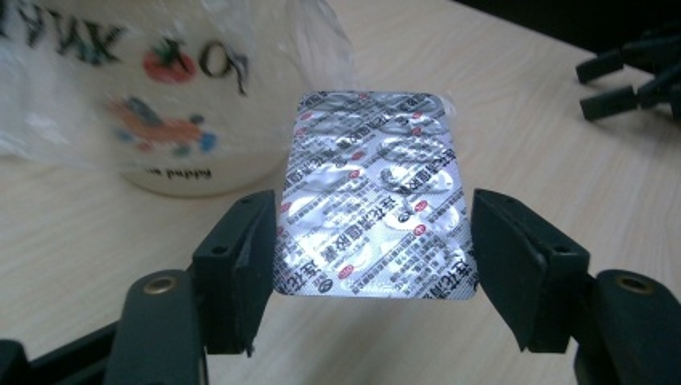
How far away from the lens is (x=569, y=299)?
6.8 cm

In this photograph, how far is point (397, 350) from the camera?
6.75 inches

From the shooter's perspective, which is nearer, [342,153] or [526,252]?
[526,252]

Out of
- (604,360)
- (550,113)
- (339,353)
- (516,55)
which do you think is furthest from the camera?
(516,55)

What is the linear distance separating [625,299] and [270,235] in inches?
2.92

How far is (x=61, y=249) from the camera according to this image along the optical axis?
0.190 m

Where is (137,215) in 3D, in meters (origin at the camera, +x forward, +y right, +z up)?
(0.210, -0.122, -0.015)

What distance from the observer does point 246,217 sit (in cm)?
8.2

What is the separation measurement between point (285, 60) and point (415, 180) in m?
0.111

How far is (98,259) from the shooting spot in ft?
0.616

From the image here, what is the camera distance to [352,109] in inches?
5.19

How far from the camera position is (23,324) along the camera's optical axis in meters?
0.162

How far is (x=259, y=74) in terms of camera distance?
0.169 m

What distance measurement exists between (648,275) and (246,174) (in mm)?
263

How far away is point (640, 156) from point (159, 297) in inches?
15.37

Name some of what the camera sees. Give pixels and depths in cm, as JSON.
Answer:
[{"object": "cream swing-lid bin", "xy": [172, 97], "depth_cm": 16.4}, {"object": "silver foil blister pack", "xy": [373, 196], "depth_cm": 10.0}]

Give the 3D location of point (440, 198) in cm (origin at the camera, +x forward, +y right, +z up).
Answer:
(10.0, 2.9, -0.2)

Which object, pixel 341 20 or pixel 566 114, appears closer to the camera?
pixel 566 114
